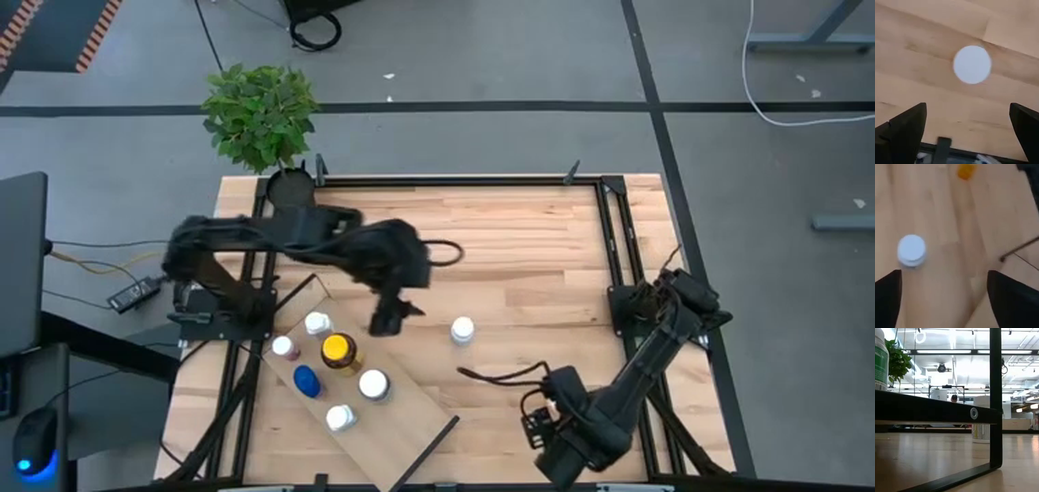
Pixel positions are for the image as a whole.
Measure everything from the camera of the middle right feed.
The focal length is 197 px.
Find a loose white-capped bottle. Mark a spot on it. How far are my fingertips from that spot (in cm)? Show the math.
Where the fingertips would meet: at (948, 281), depth ≈ 11.0 cm
Loose white-capped bottle: at (910, 250), depth ≈ 31.4 cm
Ahead = object depth - fingertip depth = 31.4 - 11.0 = 20.4 cm
Right of the fingertips ≈ -4.1 cm
Down from the fingertips ≈ -1.4 cm
Total distance = sqrt(ahead^2 + right^2 + down^2) = sqrt(20.4^2 + (-4.1)^2 + (-1.4)^2) = 20.9 cm
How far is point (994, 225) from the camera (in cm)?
44.1
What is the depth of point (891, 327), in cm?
8.6
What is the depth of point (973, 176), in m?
0.47
